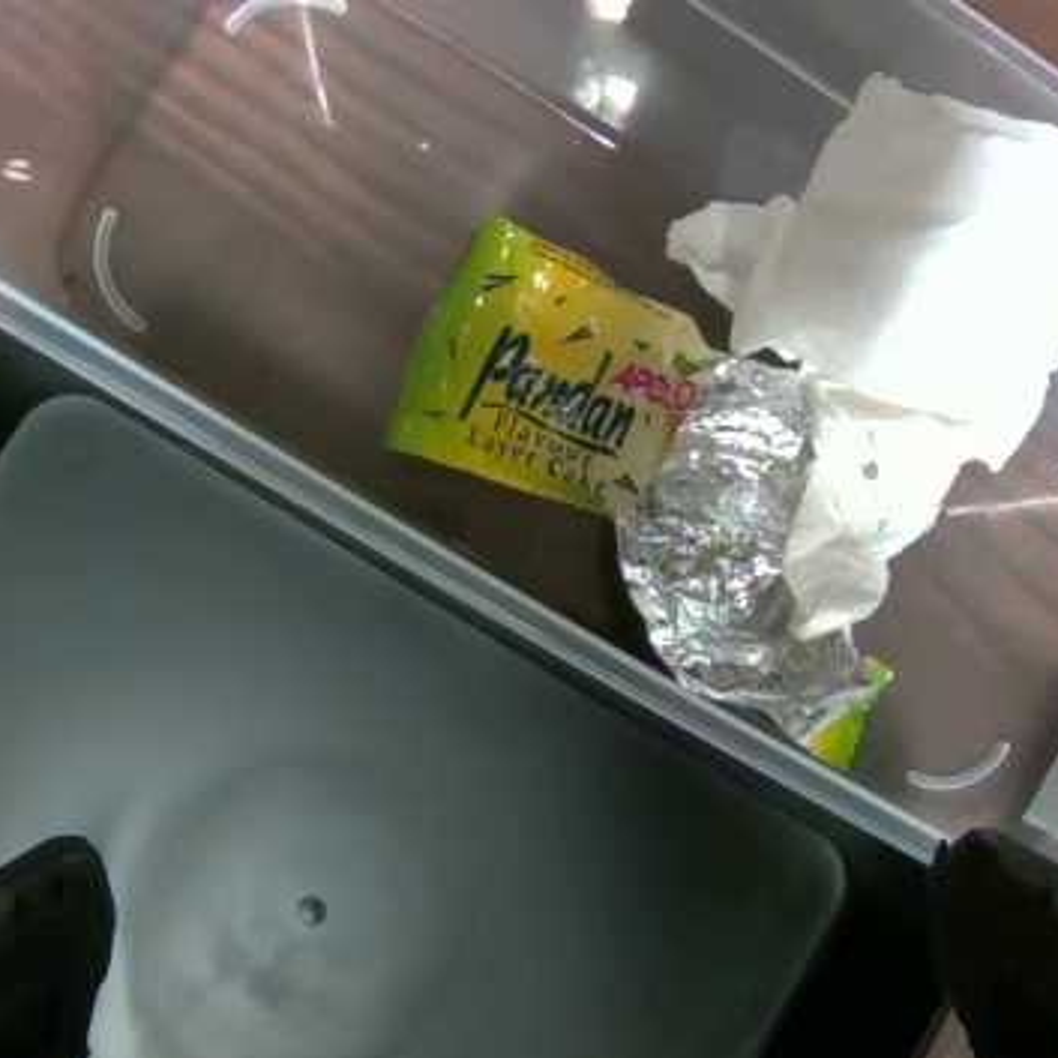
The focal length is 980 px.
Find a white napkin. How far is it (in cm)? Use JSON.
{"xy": [921, 268], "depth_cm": 19.6}
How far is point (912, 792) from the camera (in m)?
0.267
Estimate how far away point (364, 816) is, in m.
0.245
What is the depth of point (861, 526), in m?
0.235
